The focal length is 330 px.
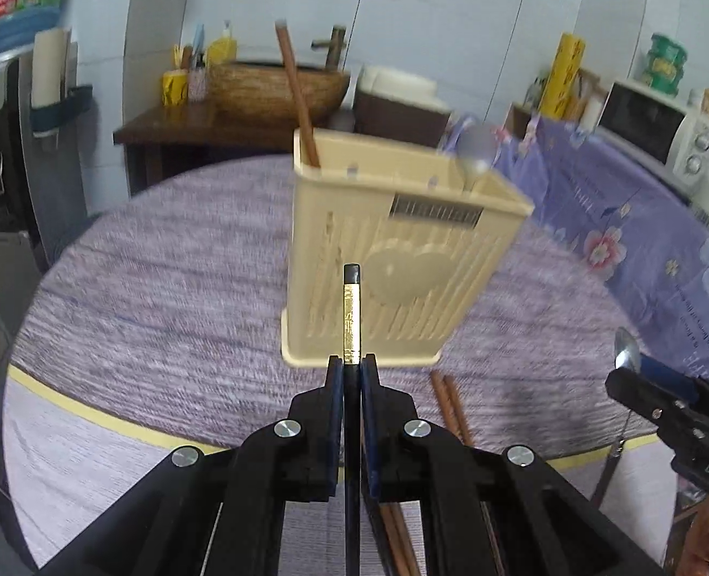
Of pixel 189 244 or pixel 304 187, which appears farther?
pixel 189 244

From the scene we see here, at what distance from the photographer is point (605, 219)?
68.2 centimetres

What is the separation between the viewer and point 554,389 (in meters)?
0.273

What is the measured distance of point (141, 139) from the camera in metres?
0.607

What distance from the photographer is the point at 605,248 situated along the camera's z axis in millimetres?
668

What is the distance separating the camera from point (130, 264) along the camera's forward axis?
27.9 cm

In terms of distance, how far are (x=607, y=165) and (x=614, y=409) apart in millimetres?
770

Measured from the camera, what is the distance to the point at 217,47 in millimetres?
779

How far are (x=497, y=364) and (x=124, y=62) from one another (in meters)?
0.956

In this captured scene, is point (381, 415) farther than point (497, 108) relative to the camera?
No

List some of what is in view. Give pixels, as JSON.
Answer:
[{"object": "gold band", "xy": [351, 317]}]

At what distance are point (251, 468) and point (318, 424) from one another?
2.4cm

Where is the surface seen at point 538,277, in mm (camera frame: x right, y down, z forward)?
(263, -14, 421)

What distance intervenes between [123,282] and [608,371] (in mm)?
535

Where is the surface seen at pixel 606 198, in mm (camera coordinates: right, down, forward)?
(688, -238, 687)

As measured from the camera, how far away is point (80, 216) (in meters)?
0.709

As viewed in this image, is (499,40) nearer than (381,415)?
No

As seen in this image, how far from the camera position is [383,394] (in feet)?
0.303
